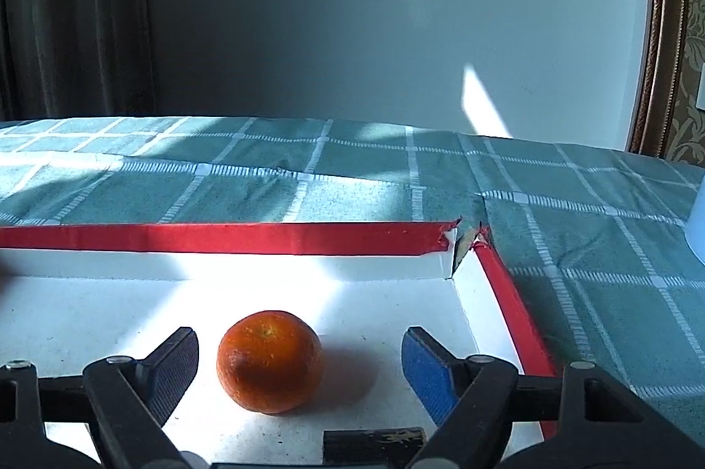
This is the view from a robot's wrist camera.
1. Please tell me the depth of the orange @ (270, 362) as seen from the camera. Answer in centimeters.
17.3 cm, roughly.
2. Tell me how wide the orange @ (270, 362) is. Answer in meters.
Somewhere near 0.043 m.
